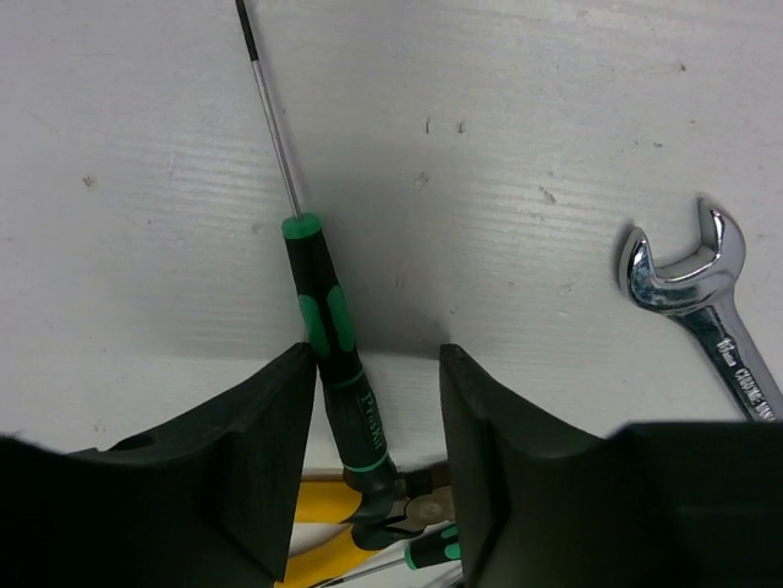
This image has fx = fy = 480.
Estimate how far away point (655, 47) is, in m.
0.105
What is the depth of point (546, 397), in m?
0.160
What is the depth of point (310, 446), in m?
0.170
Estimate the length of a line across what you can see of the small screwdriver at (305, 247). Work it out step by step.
Real size ~ 1.1 cm
Endpoints: (287, 253), (326, 242)
Size in pixels = sqrt((326 - 287)**2 + (253 - 242)**2) = 41 px
